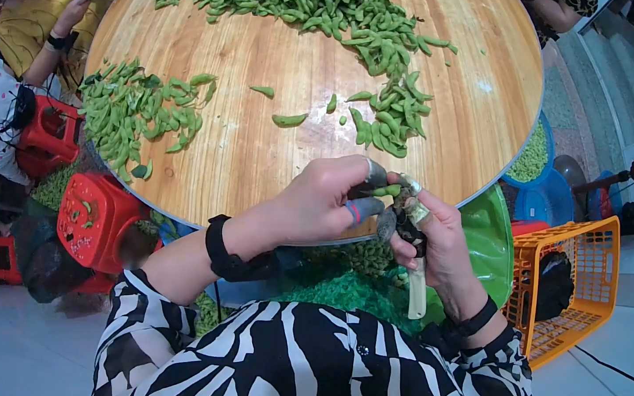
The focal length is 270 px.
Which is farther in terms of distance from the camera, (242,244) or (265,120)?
(265,120)

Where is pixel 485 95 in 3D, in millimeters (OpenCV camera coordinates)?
(298, -177, 383)

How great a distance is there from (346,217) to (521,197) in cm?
104.5

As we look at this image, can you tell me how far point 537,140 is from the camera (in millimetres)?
723

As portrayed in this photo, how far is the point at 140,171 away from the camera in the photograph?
0.365m

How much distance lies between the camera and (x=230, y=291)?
41.8 centimetres

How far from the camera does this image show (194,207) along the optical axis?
36.7 centimetres

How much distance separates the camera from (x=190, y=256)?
0.252 metres

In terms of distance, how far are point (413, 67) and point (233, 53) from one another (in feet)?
1.003

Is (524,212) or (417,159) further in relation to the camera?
(524,212)

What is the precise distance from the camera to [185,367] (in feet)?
0.574

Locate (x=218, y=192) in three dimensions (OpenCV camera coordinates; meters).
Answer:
(-0.140, -0.007, 0.368)

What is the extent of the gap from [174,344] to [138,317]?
0.049m

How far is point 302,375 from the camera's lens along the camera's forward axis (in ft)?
0.590

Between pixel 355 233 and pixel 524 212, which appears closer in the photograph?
pixel 355 233

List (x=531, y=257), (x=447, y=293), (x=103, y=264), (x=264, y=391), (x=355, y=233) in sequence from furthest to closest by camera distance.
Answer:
(x=103, y=264)
(x=531, y=257)
(x=355, y=233)
(x=447, y=293)
(x=264, y=391)

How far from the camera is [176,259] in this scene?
24.7 cm

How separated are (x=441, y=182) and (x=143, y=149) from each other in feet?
1.569

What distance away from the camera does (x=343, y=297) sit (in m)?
0.341

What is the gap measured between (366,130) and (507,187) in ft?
3.289

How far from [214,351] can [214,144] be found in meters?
0.287

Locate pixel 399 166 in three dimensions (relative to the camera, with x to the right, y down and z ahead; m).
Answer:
(0.117, -0.044, 0.370)

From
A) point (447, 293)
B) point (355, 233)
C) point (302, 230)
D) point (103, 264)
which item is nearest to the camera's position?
point (302, 230)
